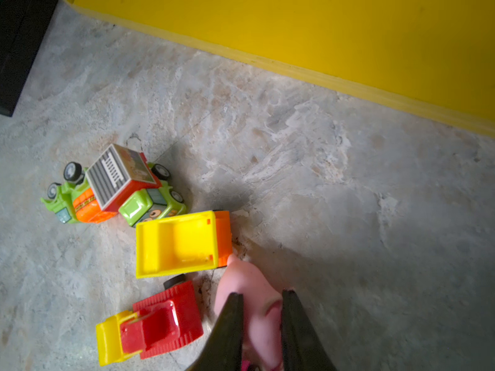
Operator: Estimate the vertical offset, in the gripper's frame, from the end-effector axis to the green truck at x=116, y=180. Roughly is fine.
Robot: Up 4 centimeters.
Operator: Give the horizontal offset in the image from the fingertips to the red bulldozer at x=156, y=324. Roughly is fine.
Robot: Left 5 centimeters.
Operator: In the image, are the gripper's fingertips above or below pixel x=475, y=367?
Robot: Above.
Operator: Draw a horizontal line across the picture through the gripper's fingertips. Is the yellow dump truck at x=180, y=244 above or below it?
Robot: Above.
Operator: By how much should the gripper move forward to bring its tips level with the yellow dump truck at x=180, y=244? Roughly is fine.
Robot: Approximately 2 centimeters.
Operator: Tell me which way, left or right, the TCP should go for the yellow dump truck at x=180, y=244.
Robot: Left.
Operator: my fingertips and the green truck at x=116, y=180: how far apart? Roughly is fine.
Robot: Approximately 10 centimeters.
